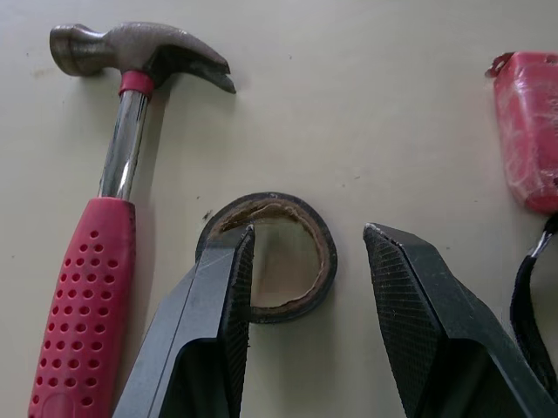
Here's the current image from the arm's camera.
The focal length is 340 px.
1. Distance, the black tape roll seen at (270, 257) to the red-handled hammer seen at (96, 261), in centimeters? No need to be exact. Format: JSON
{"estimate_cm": 5}
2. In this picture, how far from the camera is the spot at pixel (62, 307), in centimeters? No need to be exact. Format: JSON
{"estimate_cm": 10}
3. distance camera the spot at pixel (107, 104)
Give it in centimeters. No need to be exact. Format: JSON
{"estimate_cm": 14}
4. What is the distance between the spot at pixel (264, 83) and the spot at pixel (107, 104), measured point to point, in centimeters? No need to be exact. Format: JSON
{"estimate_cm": 7}
